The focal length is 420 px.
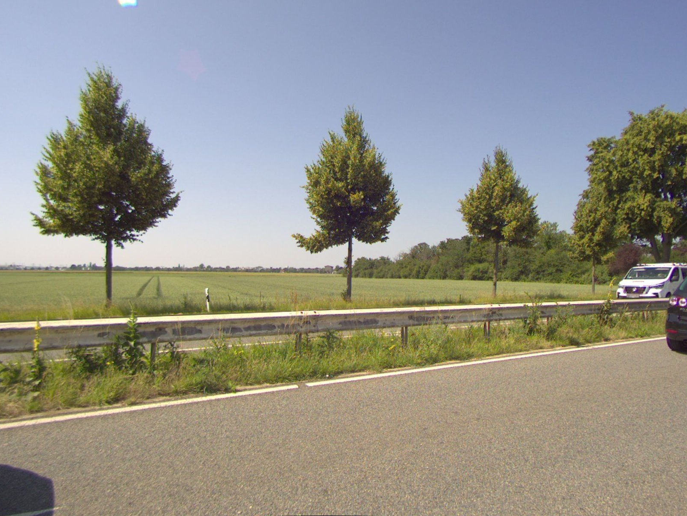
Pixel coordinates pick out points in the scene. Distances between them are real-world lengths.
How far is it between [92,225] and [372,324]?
589 inches

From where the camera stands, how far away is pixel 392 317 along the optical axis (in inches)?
275

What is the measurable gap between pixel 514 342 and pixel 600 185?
4132 cm

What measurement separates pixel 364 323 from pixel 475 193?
2521cm

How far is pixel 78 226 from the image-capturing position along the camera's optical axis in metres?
16.9

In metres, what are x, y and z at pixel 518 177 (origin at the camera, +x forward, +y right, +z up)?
(30.24, 12.26, 5.40)

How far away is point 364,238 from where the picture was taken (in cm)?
2358

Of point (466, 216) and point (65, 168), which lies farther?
point (466, 216)

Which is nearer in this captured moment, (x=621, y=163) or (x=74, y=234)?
(x=74, y=234)

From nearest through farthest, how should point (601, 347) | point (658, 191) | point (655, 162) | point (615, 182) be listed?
1. point (601, 347)
2. point (655, 162)
3. point (658, 191)
4. point (615, 182)

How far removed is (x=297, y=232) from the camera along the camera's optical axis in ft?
76.5

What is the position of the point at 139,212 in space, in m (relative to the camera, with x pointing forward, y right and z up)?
(18.51, -9.08, 1.95)

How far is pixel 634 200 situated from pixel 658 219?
2453 mm

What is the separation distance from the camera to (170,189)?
65.8 feet

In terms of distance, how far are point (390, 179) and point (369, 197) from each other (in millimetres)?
1705

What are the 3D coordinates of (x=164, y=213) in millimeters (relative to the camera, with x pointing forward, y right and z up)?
(19191, -8259, 1937)

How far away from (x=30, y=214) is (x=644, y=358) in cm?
1951

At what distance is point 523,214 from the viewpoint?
28.5 meters

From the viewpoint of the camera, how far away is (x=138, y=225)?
18284 mm

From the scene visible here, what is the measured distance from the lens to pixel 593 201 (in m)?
37.3

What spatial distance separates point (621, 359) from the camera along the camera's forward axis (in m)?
6.98

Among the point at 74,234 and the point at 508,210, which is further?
the point at 508,210

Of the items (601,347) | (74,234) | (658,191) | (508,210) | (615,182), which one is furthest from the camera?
(615,182)
